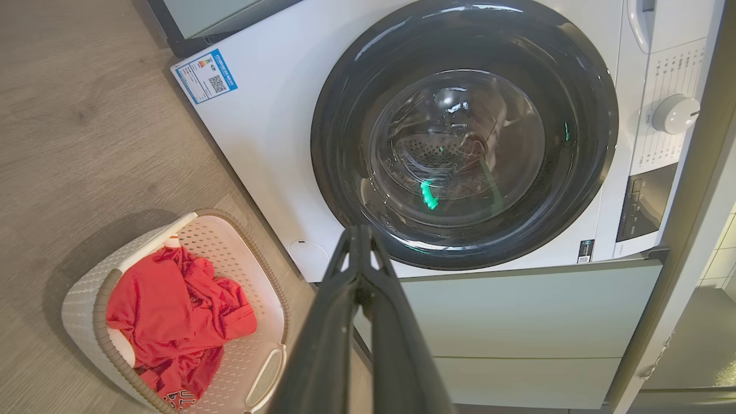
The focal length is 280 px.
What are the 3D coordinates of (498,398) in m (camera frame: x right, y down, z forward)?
(0.508, 0.771, 1.068)

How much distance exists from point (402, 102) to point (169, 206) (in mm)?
446

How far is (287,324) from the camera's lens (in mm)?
518

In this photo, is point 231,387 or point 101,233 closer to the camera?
point 101,233

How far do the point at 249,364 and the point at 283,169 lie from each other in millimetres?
359

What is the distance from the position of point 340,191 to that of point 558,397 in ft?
3.647

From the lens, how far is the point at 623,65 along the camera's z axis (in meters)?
0.358

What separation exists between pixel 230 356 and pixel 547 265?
0.652 metres

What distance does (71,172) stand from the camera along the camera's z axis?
1.226ft

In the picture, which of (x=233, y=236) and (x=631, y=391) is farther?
(x=631, y=391)

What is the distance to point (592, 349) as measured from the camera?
2.496 feet

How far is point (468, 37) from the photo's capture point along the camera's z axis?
0.363 m

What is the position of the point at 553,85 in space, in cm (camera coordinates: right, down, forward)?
(25.7, -15.6, 38.4)

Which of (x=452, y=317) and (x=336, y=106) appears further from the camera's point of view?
(x=452, y=317)

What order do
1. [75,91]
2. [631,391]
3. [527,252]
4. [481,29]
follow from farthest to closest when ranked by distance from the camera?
[631,391]
[527,252]
[75,91]
[481,29]

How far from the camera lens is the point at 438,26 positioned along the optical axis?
35.6 centimetres

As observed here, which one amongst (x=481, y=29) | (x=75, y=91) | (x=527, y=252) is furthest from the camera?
(x=527, y=252)

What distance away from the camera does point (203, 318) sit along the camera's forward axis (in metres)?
0.455

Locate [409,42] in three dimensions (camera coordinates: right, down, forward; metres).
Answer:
(0.057, -0.210, 0.379)

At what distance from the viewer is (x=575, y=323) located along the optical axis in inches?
28.01

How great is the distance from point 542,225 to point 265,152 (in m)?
0.539

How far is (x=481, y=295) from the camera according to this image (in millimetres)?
717

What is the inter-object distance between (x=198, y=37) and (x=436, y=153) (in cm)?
45.8
